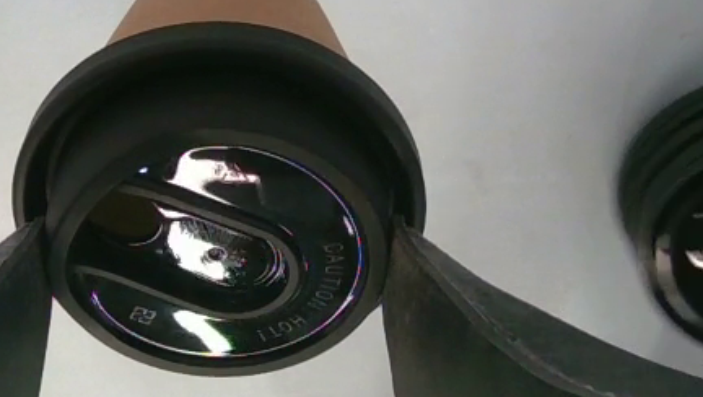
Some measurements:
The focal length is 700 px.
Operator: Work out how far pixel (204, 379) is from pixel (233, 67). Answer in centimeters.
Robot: 27.9
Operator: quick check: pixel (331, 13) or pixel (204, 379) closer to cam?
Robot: pixel (331, 13)
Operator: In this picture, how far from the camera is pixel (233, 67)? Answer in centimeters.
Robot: 12.8
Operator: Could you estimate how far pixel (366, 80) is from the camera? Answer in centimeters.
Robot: 13.6
